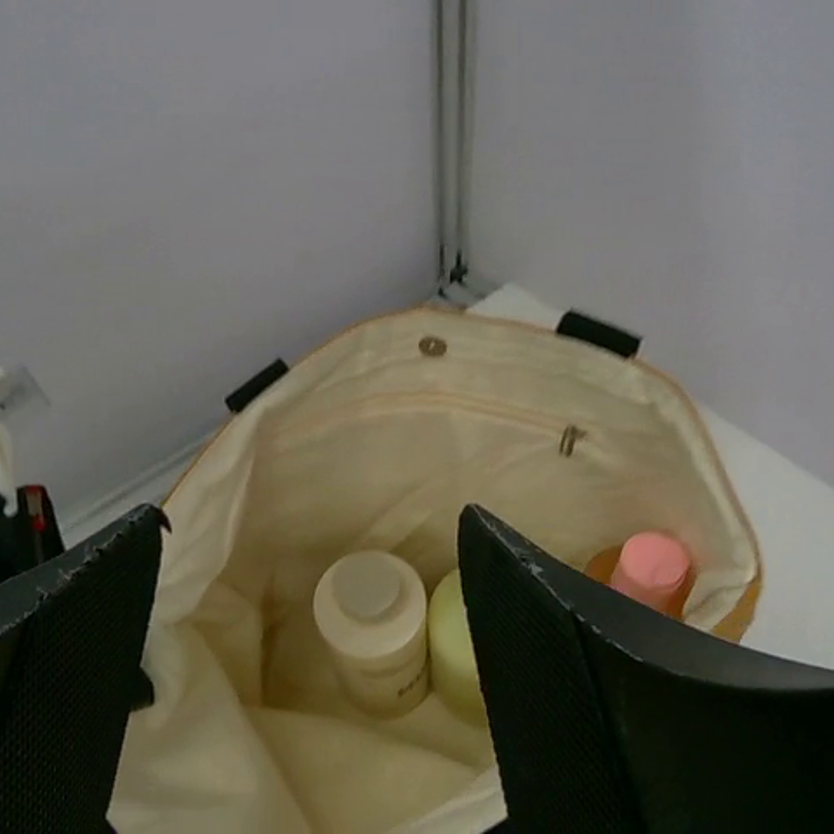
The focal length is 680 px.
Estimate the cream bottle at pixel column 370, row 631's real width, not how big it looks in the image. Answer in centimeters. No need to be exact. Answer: Approx. 7 centimeters
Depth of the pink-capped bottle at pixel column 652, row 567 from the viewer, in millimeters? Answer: Approx. 333 millimeters
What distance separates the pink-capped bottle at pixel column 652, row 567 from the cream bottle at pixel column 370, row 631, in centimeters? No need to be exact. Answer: Approx. 16 centimeters
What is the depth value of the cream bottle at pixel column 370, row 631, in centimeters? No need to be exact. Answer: Approx. 40 centimeters
